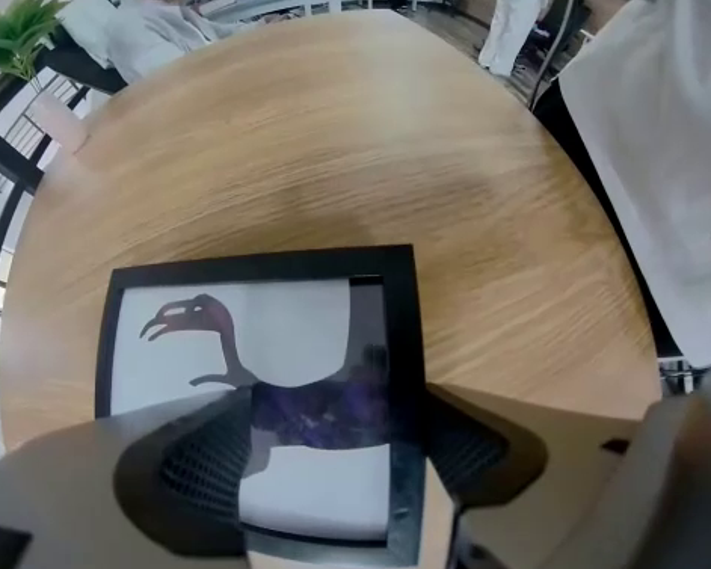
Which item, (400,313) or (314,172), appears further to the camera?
(314,172)

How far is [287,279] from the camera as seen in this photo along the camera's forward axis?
0.319ft

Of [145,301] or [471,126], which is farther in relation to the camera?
[471,126]

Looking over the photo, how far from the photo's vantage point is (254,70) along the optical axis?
0.20 metres

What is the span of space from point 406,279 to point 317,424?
76mm

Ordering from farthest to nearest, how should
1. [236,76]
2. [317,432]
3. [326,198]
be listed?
1. [236,76]
2. [326,198]
3. [317,432]

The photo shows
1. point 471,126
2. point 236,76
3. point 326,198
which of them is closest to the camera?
point 326,198

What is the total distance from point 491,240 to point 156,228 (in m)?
0.24

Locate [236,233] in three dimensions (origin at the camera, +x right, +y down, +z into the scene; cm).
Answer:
(-7.6, -3.3, 13.2)

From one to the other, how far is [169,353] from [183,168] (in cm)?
15.7

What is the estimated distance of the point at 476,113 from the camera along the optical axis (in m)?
0.17

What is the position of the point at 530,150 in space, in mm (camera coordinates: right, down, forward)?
(159, -118, 160)

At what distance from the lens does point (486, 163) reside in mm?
152

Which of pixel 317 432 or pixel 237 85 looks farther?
pixel 237 85

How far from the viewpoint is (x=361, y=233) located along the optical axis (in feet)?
0.43

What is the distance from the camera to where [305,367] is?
9.6cm

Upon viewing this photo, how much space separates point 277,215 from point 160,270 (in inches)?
2.99

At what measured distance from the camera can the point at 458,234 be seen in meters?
0.13

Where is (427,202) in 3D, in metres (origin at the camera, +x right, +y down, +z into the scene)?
(0.047, -0.052, 0.139)

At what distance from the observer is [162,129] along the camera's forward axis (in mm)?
171

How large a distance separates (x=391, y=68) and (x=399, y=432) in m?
0.32

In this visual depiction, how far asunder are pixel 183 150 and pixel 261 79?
127mm

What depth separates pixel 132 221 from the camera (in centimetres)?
13.5
